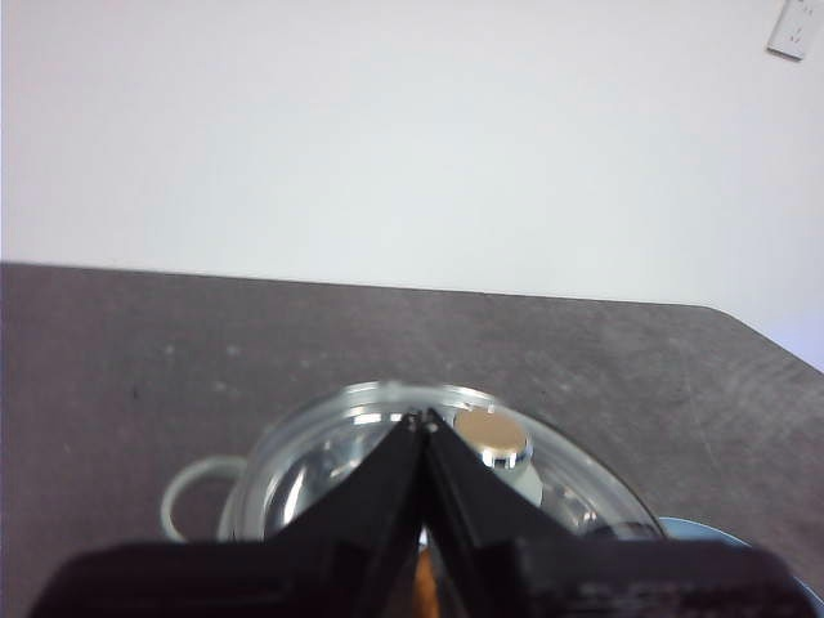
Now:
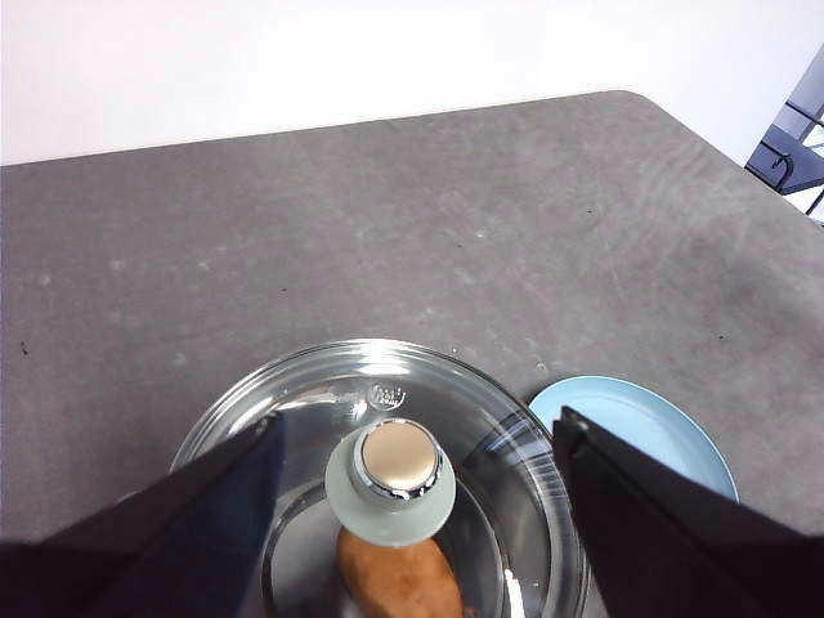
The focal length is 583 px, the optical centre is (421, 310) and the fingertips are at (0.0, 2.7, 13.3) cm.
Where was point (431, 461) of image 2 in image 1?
[518, 445]
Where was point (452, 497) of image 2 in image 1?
[537, 497]
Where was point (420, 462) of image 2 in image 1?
[508, 443]
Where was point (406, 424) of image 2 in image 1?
[496, 417]
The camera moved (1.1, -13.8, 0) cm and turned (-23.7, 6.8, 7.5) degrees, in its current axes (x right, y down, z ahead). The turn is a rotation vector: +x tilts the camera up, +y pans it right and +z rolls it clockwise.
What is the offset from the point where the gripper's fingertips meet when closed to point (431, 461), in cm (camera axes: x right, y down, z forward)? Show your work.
In image 1: (518, 445)
Lens distortion: small
Without the rotation = (518, 445) rotated by (23.7, -6.8, -7.5) degrees = (447, 191)
Disparity in y = 191 - 461 = -270 px
Pixels from centre = 191 - 310 = -119 px
Depth = (focal length × move down - pixels from centre × move ahead) / disparity = (583 × (-13.8) - (-119) × 0) / (-270) = (-8045.4 - 0) / (-270) = -8045.4 / (-270) = 29.8 cm
Right of the camera = (x - centre x) × depth / focal length = (431 - 421) × 29.8 / 583 = 0.5 cm
Down from the camera = (y - centre y) × depth / focal length = (461 - 310) × 29.8 / 583 = 7.7 cm
From the fingertips = (right, down, depth) - fingertips = (0.5, 7.7, 29.8) - (0.0, 2.7, 13.3) = (0.5, 5.0, 16.5) cm
Between the fingers? no
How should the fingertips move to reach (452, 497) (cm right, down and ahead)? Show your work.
In image 1: (537, 497)
Lens distortion: small
Without the rotation = (537, 497) rotated by (23.7, -6.8, -7.5) degrees = (469, 238)
Disparity in y = 238 - 497 = -259 px
Pixels from centre = 238 - 310 = -72 px
Depth = (focal length × move down - pixels from centre × move ahead) / disparity = (583 × (-13.8) - (-72) × 0) / (-259) = (-8045.4 - 0) / (-259) = -8045.4 / (-259) = 31.1 cm
Right of the camera = (x - centre x) × depth / focal length = (452 - 421) × 31.1 / 583 = 1.7 cm
Down from the camera = (y - centre y) × depth / focal length = (497 - 310) × 31.1 / 583 = 10.0 cm
From the fingertips = (right, down, depth) - fingertips = (1.7, 10.0, 31.1) - (0.0, 2.7, 13.3) = (1.7, 7.3, 17.8) cm
Between the fingers? no
